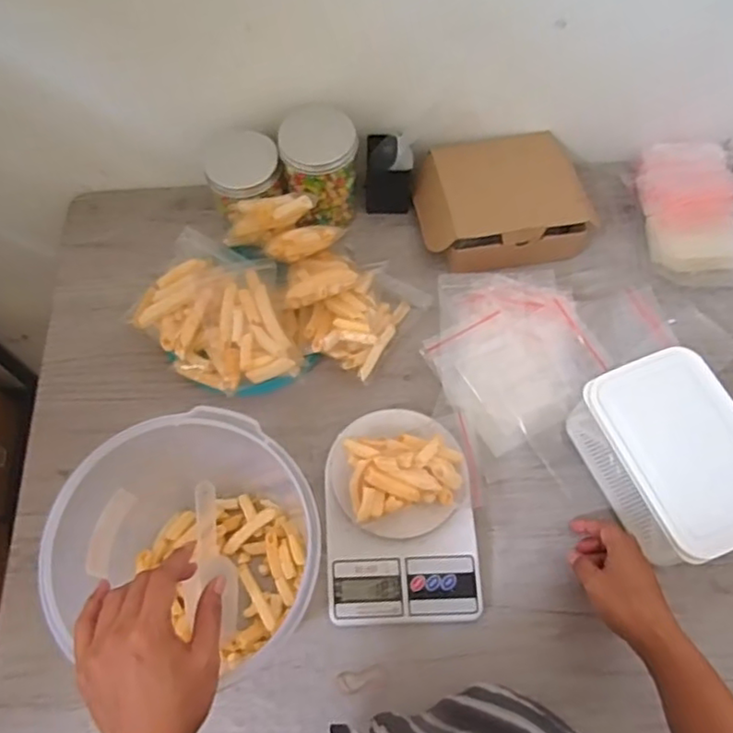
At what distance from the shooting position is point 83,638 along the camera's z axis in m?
0.430

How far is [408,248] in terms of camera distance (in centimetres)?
83.7

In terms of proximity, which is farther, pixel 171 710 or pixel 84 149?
pixel 84 149

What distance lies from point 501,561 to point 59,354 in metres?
0.570

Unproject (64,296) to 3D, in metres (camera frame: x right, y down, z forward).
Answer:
(-0.391, -0.090, 0.793)

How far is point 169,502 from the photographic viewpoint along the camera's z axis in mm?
675

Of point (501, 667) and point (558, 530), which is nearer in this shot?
point (501, 667)

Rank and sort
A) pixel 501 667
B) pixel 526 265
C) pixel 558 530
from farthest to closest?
pixel 526 265, pixel 558 530, pixel 501 667

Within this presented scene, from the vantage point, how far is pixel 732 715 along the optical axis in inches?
18.53

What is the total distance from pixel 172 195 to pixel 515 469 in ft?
1.889

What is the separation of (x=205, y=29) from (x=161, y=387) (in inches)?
15.53

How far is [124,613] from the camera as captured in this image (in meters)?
0.429

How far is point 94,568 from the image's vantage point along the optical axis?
1.759 feet

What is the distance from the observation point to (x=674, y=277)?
30.89 inches

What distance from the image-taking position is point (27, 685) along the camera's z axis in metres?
0.601

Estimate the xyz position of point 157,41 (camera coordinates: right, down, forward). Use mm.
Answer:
(-228, -352, 679)

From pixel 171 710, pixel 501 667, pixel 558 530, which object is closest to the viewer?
pixel 171 710

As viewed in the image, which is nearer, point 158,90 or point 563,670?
point 563,670

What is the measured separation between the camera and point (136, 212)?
32.29 inches

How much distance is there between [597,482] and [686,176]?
0.393m

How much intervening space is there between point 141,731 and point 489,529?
392mm

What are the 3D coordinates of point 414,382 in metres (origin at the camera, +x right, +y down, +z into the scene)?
(0.055, 0.019, 0.738)

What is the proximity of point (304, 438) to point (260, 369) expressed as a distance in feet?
0.307
